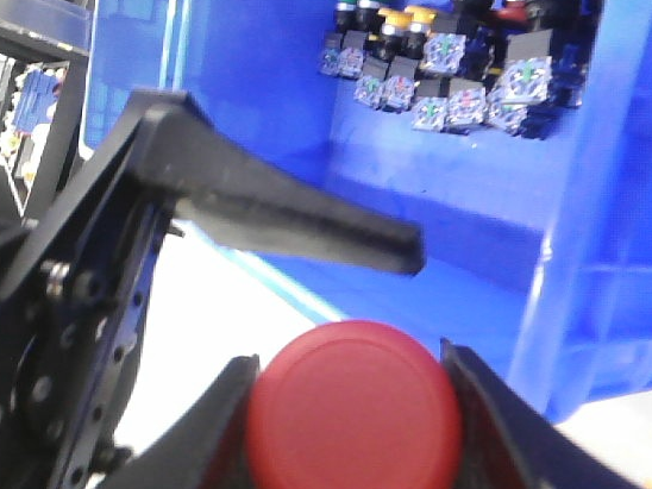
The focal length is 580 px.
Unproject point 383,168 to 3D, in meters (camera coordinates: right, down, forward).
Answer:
(0.046, -0.061, 0.464)

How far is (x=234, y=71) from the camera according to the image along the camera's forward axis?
506 millimetres

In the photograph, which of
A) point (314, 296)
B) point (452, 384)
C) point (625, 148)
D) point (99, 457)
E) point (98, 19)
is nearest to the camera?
point (452, 384)

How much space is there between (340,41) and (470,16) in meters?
0.17

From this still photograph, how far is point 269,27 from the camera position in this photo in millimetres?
514

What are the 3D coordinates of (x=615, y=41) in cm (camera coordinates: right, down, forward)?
(7.4, -5.2, 14.7)

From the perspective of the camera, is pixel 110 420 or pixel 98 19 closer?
pixel 110 420

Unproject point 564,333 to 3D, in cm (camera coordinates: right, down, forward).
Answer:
(6.8, 2.5, 16.4)

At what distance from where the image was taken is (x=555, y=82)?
0.975ft

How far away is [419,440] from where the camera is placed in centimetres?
9.6

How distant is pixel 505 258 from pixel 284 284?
0.14 meters

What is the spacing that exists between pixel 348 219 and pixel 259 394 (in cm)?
8.0

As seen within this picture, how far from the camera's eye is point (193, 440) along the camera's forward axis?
84 mm

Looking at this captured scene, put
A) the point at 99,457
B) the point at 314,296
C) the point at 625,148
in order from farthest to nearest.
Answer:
the point at 314,296 → the point at 99,457 → the point at 625,148

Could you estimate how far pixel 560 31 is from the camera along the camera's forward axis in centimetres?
29.7

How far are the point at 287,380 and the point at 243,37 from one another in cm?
46.2

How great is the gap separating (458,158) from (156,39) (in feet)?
1.75

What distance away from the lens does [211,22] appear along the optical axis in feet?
1.63

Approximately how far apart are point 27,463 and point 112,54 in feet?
2.31

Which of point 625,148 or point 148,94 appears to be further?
point 148,94

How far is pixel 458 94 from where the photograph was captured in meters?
0.37

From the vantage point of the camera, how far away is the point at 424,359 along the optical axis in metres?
0.10

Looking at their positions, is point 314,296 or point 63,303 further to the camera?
point 314,296
